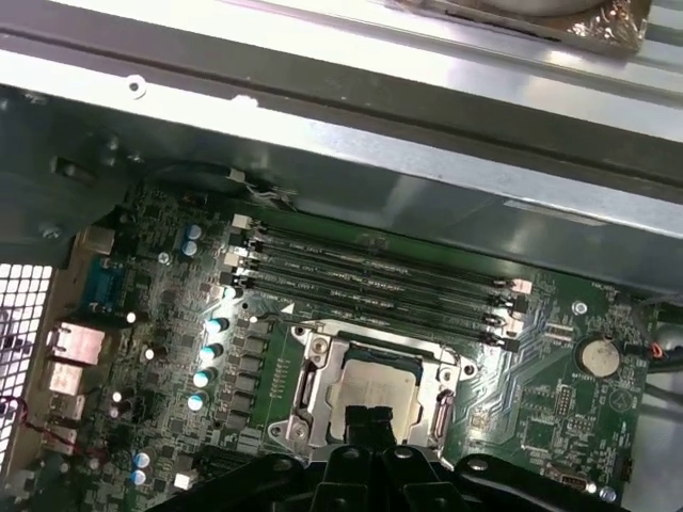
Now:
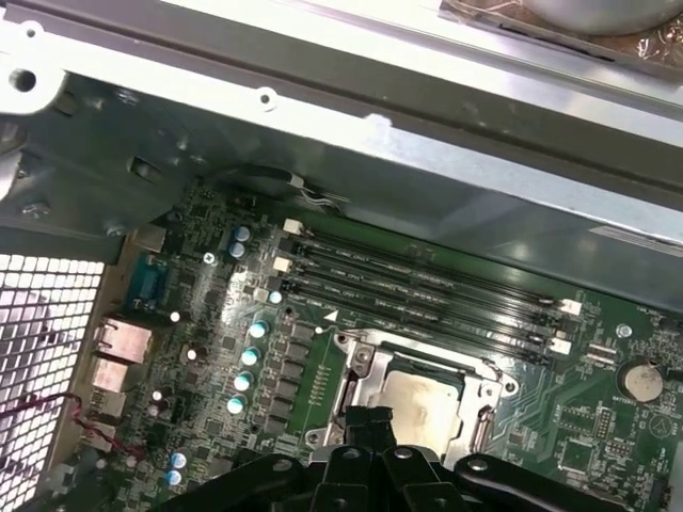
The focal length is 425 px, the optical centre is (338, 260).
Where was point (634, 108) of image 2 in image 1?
[583, 86]
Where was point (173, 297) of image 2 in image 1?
[130, 298]
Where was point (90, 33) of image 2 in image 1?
out of view
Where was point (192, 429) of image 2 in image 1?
[156, 428]
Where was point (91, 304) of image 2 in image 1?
[40, 308]
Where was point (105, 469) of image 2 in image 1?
[69, 473]
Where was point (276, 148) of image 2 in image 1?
[200, 142]
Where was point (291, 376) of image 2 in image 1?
[251, 370]
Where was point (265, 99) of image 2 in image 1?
[134, 87]
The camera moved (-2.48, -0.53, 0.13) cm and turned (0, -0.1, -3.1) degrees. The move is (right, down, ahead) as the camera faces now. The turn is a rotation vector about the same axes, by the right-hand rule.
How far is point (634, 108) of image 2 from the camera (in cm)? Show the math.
In image 1: (583, 86)
Lens distortion: small
Without the rotation = (583, 86) rotated by (0, 0.1, 3.1) degrees = (593, 99)
Parallax in x = 593 - 634 = -41 px
Pixels from centre = 593 - 338 = 255 px
Depth = (focal length × move right - pixels from centre × move ahead) / parallax = (425 × (-2.48) - 255 × 0.13) / (-41) = (-1054 - 33.15) / (-41) = -1087.15 / (-41) = 26.5 cm
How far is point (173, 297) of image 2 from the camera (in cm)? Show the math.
In image 1: (130, 298)
Lens distortion: small
Without the rotation = (130, 298) rotated by (0, 0.1, 3.1) degrees = (129, 287)
Parallax in x = 129 - 173 = -44 px
Pixels from centre = 129 - 338 = -209 px
Depth = (focal length × move right - pixels from centre × move ahead) / parallax = (425 × (-2.48) - (-209) × 0.13) / (-44) = (-1054 - (-27.17)) / (-44) = -1026.83 / (-44) = 23.3 cm
